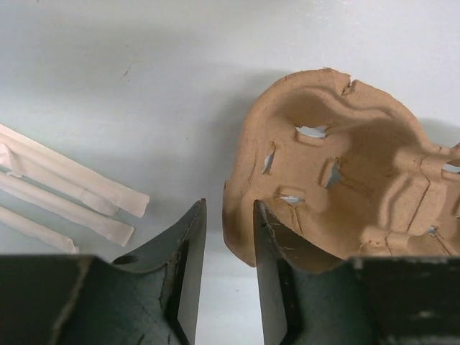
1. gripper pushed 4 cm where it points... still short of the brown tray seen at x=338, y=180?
No.
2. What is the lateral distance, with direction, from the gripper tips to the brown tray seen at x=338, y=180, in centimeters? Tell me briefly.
For the brown tray seen at x=338, y=180: 6.7 cm right.
